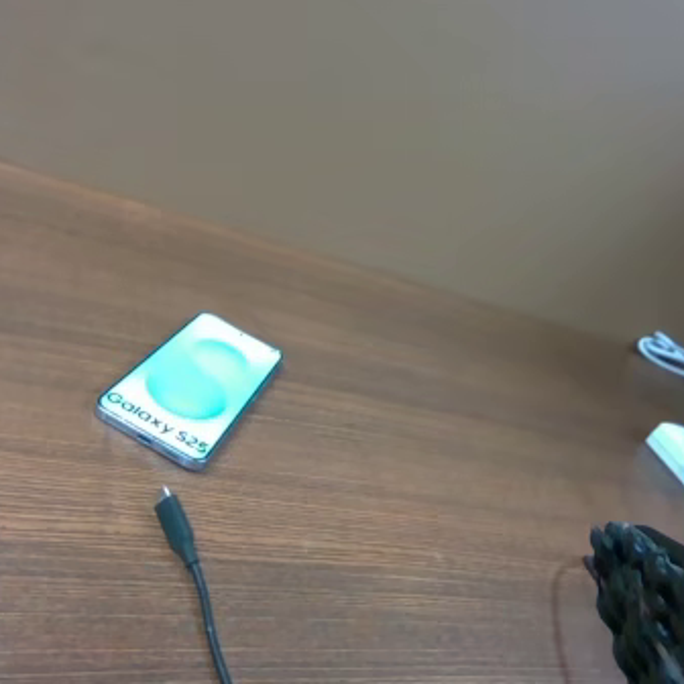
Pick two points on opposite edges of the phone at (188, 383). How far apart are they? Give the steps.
Physical span: about 7.0 cm
Edges: (149, 354), (237, 419)
Span in pixels = sqrt((237 - 149)^2 + (419 - 354)^2) = 109 px
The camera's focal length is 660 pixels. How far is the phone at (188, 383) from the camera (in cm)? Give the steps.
Distance = focal length * physical span / span in pixels = 660 * 7.0 / 109 = 42.4 cm
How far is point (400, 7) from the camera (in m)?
0.565
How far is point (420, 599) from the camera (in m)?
0.349
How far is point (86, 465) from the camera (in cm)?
32.8
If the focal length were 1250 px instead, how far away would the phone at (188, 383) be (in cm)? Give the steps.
Distance = focal length * physical span / span in pixels = 1250 * 7.0 / 109 = 80.3 cm
